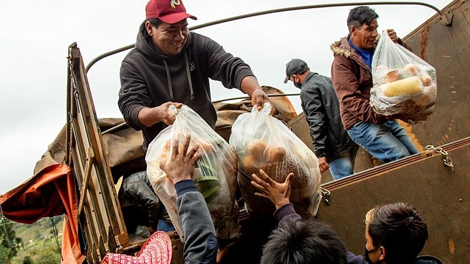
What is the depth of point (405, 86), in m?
2.914
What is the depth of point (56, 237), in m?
4.270
